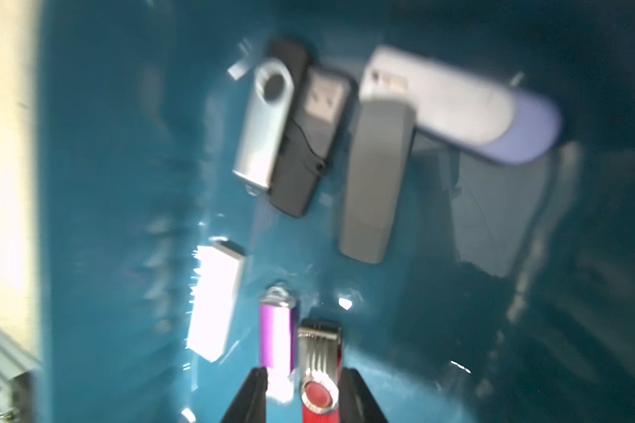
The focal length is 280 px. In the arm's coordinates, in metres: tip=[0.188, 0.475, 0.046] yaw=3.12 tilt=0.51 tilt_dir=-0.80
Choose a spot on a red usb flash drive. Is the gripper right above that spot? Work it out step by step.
Red usb flash drive: at (321, 394)
Going straight down, the gripper lands at: (326, 350)
Gap right in the image ≈ -0.002 m
Gap up in the image ≈ -0.019 m
Image right, in the arm's axes = (cos(yaw), sin(yaw)) = (cos(3.12), sin(3.12)) = (-1.000, 0.022)
Image up, in the arm's axes = (-sin(yaw), cos(yaw)) = (-0.022, -1.000)
Move = gap right · image right + gap up · image up = -0.002 · (-1.000, 0.022) + (-0.019) · (-0.022, -1.000) = (0.002, 0.019) m
New position = tip + move = (0.188, 0.475) + (0.002, 0.019) = (0.190, 0.494) m
Length of the move = √(0.002² + 0.019²) = 0.019 m
Lined up (within 0.02 m)? 0.019 < 0.02, so yes
